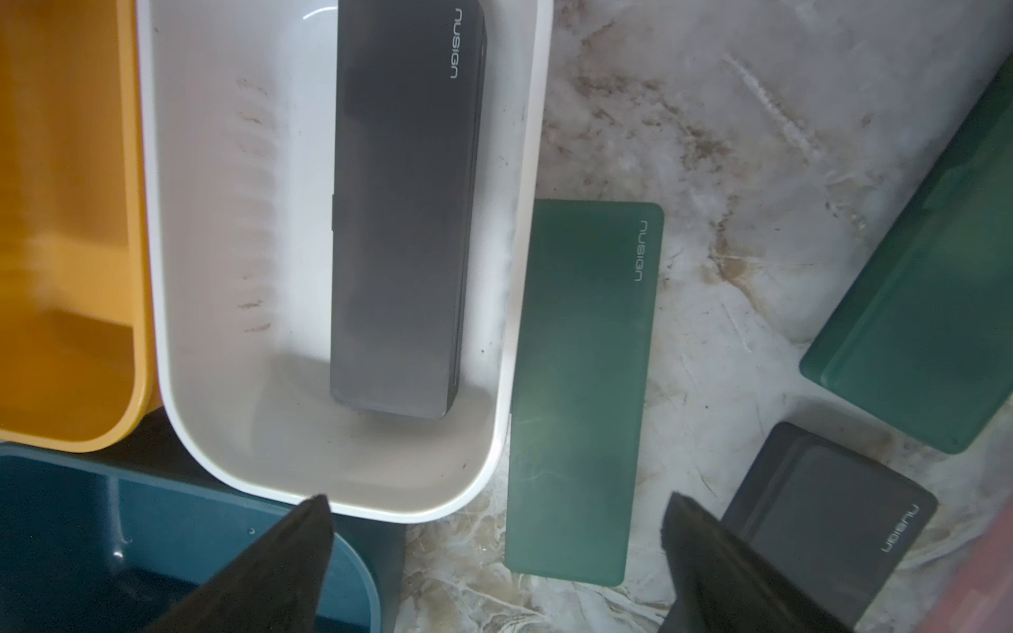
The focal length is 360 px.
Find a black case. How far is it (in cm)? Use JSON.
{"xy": [409, 45], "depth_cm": 16.5}
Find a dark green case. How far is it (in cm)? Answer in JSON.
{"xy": [596, 242], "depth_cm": 17.3}
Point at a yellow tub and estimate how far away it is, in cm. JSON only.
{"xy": [79, 390], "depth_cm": 20.2}
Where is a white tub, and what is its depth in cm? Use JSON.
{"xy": [237, 60], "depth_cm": 17.6}
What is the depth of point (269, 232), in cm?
20.8
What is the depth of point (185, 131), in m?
0.158
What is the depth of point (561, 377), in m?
0.185
